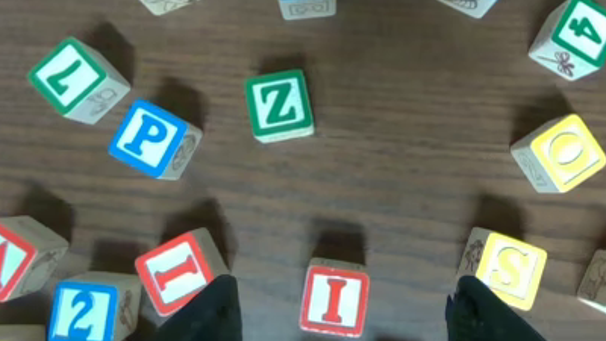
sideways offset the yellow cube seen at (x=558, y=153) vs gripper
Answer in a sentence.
The side offset from the fingertips to the yellow cube seen at (x=558, y=153) works out to 0.107 meters to the right.

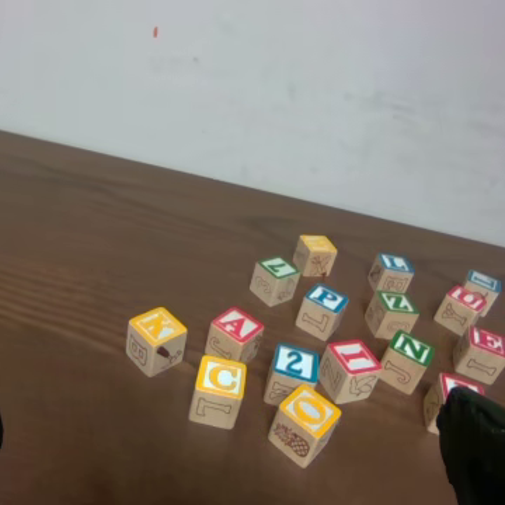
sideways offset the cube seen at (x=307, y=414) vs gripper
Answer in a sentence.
The side offset from the fingertips to the cube seen at (x=307, y=414) works out to 0.055 meters to the right.

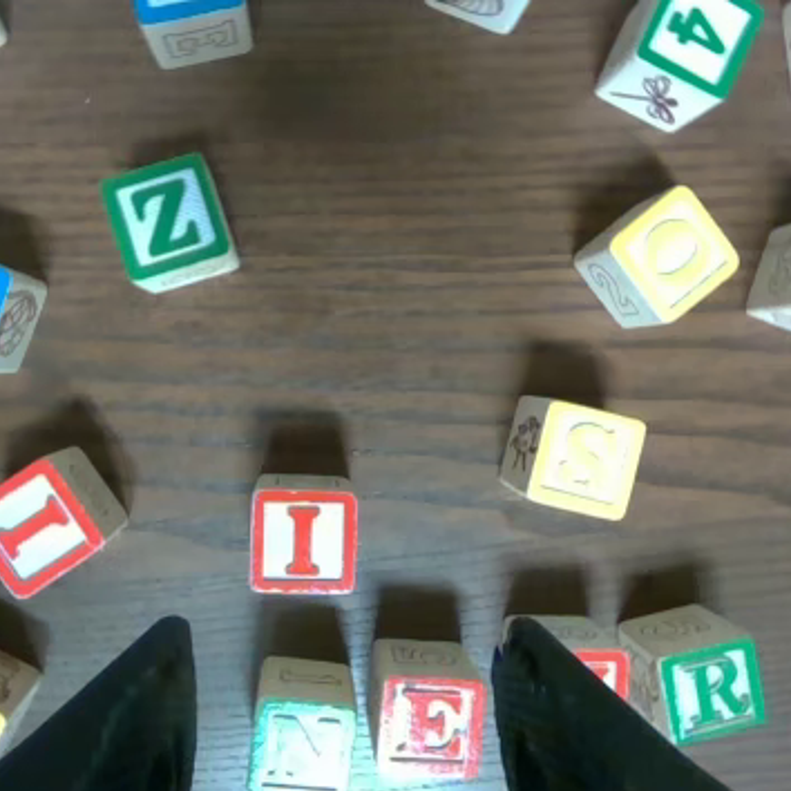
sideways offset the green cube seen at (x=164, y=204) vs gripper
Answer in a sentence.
The side offset from the fingertips to the green cube seen at (x=164, y=204) works out to 0.048 meters to the left.

